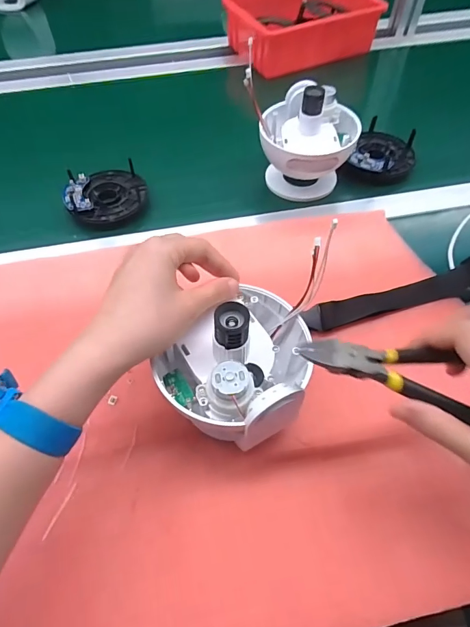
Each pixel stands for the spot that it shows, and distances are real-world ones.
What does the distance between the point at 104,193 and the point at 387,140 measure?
0.40 meters

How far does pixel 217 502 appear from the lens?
0.952 feet

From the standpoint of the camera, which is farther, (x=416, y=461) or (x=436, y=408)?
(x=416, y=461)

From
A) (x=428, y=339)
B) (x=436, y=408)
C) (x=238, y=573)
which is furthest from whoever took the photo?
(x=238, y=573)

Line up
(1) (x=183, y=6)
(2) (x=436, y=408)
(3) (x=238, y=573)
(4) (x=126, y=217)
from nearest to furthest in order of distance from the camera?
(2) (x=436, y=408) → (3) (x=238, y=573) → (4) (x=126, y=217) → (1) (x=183, y=6)

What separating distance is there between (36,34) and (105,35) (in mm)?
175

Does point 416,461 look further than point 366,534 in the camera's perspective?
Yes

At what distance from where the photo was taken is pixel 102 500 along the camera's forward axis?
28.7 cm

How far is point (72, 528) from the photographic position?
276 millimetres

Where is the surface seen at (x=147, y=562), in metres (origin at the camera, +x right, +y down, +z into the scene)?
(-0.064, 0.181, 0.269)

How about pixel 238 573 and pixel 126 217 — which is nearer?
pixel 238 573

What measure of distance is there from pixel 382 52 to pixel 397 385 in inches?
33.61

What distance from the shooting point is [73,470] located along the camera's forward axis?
29.9 cm

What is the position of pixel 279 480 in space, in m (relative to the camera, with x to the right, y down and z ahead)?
(0.035, 0.132, 0.301)

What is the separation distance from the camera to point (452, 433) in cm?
21.7

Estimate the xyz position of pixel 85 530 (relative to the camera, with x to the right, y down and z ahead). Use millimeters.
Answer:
(-112, 162, 276)

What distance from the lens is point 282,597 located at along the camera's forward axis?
0.26m

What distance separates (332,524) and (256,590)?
0.07 meters

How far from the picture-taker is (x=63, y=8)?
953mm

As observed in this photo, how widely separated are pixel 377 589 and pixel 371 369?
16.1 cm

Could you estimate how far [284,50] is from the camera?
0.67 m

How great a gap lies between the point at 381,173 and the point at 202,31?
873 millimetres

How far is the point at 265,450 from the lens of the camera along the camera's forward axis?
311mm
